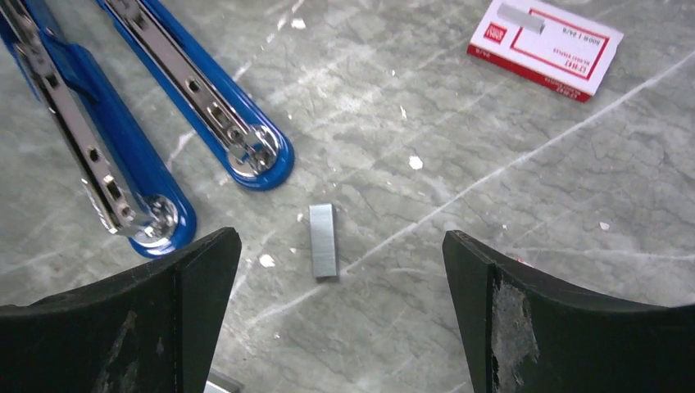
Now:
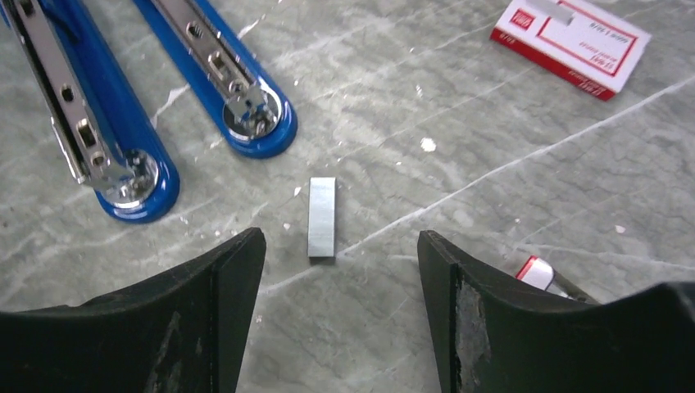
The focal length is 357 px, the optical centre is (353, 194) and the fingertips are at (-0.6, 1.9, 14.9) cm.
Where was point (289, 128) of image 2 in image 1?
[287, 161]
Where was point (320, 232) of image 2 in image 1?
[322, 253]
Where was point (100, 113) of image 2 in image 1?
[122, 165]
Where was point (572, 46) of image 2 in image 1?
[545, 53]
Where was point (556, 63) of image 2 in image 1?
[531, 72]
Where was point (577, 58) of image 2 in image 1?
[551, 65]
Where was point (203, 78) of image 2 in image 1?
[205, 127]
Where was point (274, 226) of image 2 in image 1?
[282, 251]
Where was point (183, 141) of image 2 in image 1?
[195, 181]
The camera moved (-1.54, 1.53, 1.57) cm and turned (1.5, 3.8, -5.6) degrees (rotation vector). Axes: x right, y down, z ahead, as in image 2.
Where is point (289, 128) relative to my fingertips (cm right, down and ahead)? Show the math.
Same point in image 1: (287, 161)
Lens distortion: small
With the camera's turn undone = (287, 161) rotated by (-1.5, -3.8, 5.6) degrees = (266, 162)
Parallax in y = 162 - 128 = 34 px
Pixels from centre = 162 - 194 = -32 px
Depth = (focal length * move down - pixels from centre * move ahead) / parallax = (357 * 1.53 - (-32) * 1.57) / 34 = (546.21 - (-50.24)) / 34 = 596.45 / 34 = 17.5 cm
Right of the camera = (x - centre x) * depth / focal length = (289 - 353) * 17.5 / 357 = -3.1 cm
Down from the camera = (y - centre y) * depth / focal length = (128 - 194) * 17.5 / 357 = -3.2 cm
Offset = (right, down, depth) - fingertips = (-3.1, -3.2, 17.5) - (-0.6, 1.9, 14.9) = (-2.5, -5.1, 2.6) cm
Would the fingertips close on that exact spot? no
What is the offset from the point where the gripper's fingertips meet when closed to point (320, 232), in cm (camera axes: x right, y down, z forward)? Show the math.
Same point in image 1: (322, 253)
Lens distortion: small
With the camera's turn undone = (322, 253) rotated by (-1.5, -3.8, 5.6) degrees = (292, 259)
Parallax in x = 292 - 320 = -28 px
Pixels from centre = 292 - 353 = -61 px
Depth = (focal length * move right - pixels from centre * move ahead) / parallax = (357 * (-1.54) - (-61) * 1.57) / (-28) = (-549.78 - (-95.77)) / (-28) = -454.01 / (-28) = 16.2 cm
Right of the camera = (x - centre x) * depth / focal length = (320 - 353) * 16.2 / 357 = -1.5 cm
Down from the camera = (y - centre y) * depth / focal length = (232 - 194) * 16.2 / 357 = 1.7 cm
Offset = (right, down, depth) - fingertips = (-1.5, 1.7, 16.2) - (-0.6, 1.9, 14.9) = (-0.9, -0.2, 1.3) cm
Would the fingertips close on that exact spot? maybe
